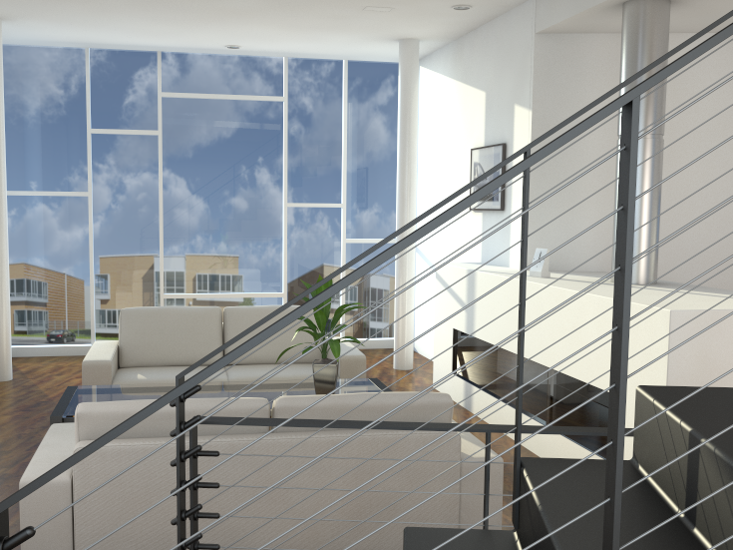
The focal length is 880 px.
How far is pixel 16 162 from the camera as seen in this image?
683 centimetres

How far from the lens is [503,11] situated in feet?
18.0

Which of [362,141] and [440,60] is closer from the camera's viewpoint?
[440,60]

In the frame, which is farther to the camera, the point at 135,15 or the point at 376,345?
the point at 376,345

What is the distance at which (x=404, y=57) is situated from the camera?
641 cm

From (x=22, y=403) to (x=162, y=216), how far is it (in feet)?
7.37

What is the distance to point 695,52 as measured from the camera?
0.96m

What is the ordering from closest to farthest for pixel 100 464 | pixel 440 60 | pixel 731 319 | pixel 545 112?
1. pixel 100 464
2. pixel 731 319
3. pixel 545 112
4. pixel 440 60

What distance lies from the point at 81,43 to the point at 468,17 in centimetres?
297

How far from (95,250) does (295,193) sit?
168cm

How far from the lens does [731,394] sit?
1.82 metres

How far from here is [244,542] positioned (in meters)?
2.87

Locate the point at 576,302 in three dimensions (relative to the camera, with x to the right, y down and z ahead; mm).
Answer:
(932, 125, 3940)

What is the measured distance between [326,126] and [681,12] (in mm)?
3412

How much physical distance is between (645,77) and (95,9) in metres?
3.33

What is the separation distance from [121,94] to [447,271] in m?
3.11

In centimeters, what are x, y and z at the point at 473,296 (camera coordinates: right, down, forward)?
(63, 13, 521)

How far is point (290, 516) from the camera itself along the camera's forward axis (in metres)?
2.90

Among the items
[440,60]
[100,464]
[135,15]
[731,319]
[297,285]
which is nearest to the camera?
[100,464]

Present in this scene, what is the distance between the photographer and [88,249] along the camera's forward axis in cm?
700

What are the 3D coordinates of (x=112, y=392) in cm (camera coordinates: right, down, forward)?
(-125, 58, 429)

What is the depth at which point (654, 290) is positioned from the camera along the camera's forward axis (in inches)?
157

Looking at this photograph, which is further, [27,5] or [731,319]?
[27,5]
